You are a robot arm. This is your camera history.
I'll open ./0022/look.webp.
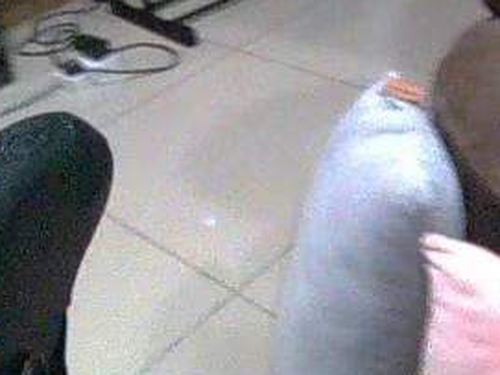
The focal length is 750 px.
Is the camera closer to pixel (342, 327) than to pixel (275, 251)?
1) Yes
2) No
1
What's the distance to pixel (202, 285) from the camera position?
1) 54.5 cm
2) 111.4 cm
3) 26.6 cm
2
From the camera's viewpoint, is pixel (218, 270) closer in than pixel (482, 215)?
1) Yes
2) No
2
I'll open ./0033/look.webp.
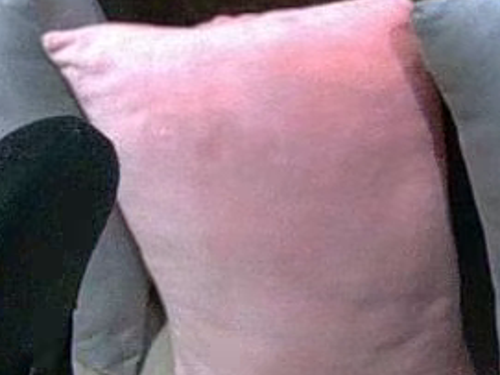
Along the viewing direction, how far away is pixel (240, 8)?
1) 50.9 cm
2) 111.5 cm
1
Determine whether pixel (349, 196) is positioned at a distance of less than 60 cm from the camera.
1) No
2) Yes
2
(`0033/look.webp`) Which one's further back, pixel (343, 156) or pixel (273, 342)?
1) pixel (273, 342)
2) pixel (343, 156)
1
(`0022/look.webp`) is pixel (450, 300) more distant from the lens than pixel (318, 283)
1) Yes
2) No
2
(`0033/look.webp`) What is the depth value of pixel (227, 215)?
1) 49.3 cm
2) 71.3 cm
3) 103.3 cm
1
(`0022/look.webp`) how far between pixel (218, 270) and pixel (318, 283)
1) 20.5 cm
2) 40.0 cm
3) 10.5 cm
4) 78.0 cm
2
